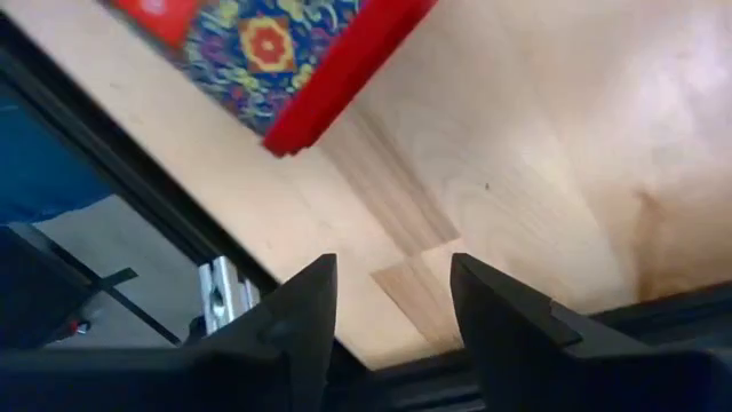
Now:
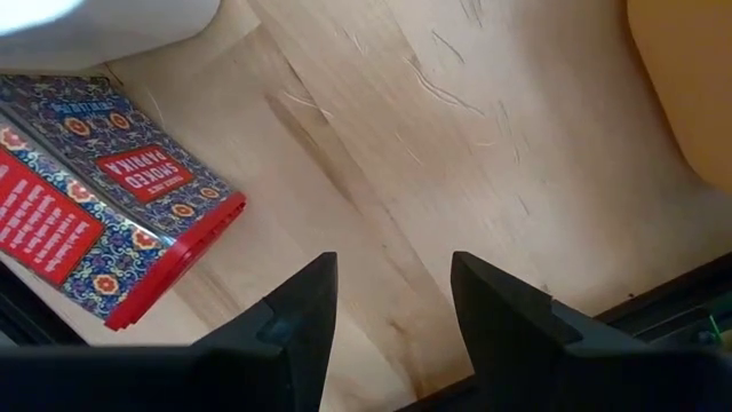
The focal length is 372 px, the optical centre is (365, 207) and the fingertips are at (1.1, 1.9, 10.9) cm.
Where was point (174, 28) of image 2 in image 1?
out of view
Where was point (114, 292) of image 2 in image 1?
[283, 68]
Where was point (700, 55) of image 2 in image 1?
out of view
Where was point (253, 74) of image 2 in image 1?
out of view
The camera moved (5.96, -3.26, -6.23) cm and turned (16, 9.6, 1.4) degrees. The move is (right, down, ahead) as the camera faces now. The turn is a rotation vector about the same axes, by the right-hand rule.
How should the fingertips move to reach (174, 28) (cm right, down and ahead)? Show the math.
Same point in image 1: out of view, so can't triangulate
Estimated depth ≈ 13.9 cm
Right of the camera = (x − centre x) × depth / focal length = (174 − 365) × 13.9 / 372 = -7.1 cm
Down from the camera = (y − centre y) × depth / focal length = (28 − 207) × 13.9 / 372 = -6.7 cm
From the fingertips = (right, down, depth) − fingertips = (-7.1, -6.7, 13.9) − (1.1, 1.9, 10.9) = (-8.2, -8.6, 3.0) cm
Between the fingers? no
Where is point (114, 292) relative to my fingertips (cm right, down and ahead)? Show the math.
Same point in image 1: (283, 68)
Lens distortion: small
Corrected for the turn = (283, 68) rotated by (-16, -9.6, -1.4) degrees = (219, 177)
Parallax in y = 177 − 292 = -115 px
Pixels from centre = 177 − 207 = -30 px
Depth = (focal length × move down − pixels from centre × move ahead) / parallax = (372 × (-3.26) − (-30) × (-6.23)) / (-115) = (-1212.72 − 186.9) / (-115) = -1399.62 / (-115) = 12.2 cm
Right of the camera = (x − centre x) × depth / focal length = (114 − 365) × 12.2 / 372 = -8.2 cm
Down from the camera = (y − centre y) × depth / focal length = (292 − 207) × 12.2 / 372 = 2.8 cm
From the fingertips = (right, down, depth) − fingertips = (-8.2, 2.8, 12.2) − (1.1, 1.9, 10.9) = (-9.3, 0.9, 1.3) cm
Between the fingers? no
